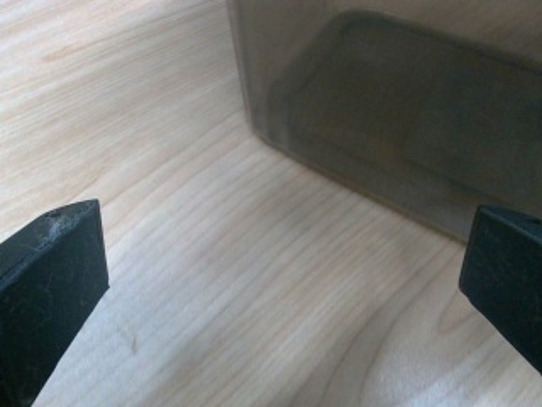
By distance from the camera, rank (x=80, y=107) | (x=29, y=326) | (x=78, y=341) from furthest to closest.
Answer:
(x=80, y=107), (x=78, y=341), (x=29, y=326)

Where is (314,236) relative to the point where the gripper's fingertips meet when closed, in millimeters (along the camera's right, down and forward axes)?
(14, 5, 32)

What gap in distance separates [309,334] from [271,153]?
79 millimetres

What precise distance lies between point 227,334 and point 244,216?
1.84 inches

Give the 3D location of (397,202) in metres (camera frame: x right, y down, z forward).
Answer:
(0.052, 0.000, 0.155)

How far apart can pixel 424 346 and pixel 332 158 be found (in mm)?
83

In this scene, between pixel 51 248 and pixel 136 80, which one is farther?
pixel 136 80

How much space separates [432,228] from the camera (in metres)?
0.150

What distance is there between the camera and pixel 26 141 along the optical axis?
0.166 metres

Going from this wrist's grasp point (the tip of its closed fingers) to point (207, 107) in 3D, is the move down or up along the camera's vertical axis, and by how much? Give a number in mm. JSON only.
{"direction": "up", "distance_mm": 55}

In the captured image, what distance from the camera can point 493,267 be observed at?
3.23 inches

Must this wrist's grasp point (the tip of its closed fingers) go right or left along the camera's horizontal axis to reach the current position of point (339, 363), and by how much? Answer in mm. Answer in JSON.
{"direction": "right", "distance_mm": 20}

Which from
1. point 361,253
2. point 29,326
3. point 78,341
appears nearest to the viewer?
point 29,326

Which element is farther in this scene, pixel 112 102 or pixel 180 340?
pixel 112 102

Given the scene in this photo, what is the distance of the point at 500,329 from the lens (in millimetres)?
82

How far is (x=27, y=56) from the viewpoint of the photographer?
197 mm

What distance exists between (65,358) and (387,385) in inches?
4.21

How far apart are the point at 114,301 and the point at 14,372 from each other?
0.075 meters

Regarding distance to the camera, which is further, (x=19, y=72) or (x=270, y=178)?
(x=19, y=72)

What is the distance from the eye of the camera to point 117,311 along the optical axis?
5.05 inches

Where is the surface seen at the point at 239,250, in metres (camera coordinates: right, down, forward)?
(-0.012, 0.018, 0.142)

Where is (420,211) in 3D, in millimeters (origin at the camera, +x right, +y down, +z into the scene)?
(61, 3, 154)

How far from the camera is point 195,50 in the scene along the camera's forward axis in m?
0.203

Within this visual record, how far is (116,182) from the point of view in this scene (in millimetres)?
156

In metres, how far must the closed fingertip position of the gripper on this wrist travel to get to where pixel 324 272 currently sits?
0.035

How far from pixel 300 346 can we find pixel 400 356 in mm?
33

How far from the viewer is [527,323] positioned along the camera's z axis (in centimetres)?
7.6
